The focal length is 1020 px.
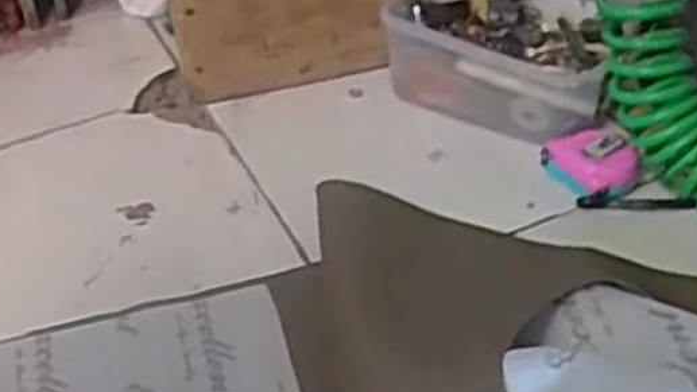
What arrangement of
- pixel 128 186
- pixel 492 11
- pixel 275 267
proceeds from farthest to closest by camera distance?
pixel 492 11 → pixel 128 186 → pixel 275 267

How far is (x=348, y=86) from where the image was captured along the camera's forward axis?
92.1cm

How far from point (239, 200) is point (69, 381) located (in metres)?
0.204

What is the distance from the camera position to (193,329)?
27.50 inches

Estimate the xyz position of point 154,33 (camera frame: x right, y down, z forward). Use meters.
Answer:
(-0.194, -0.163, 1.013)

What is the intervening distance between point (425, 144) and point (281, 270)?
0.574ft

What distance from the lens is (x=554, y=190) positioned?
0.782 m

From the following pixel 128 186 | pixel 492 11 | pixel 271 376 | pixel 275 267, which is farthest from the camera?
pixel 492 11

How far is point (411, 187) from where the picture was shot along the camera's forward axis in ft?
2.655

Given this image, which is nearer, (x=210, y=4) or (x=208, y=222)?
(x=208, y=222)

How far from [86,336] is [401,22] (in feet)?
1.212

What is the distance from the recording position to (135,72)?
3.130 feet

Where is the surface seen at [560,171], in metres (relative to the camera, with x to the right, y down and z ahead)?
(0.162, -0.019, 0.787)

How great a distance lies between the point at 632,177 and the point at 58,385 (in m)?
0.443

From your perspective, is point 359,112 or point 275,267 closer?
point 275,267

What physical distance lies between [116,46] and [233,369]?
44.9 cm

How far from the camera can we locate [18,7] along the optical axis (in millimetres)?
1023

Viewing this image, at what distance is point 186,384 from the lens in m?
0.658

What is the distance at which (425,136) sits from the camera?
0.844 meters

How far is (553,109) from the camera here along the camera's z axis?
2.665 feet

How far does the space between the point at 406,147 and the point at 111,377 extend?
12.24 inches

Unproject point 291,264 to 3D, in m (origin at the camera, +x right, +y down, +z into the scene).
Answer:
(-0.042, 0.050, 0.747)

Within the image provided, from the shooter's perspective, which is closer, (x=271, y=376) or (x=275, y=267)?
(x=271, y=376)
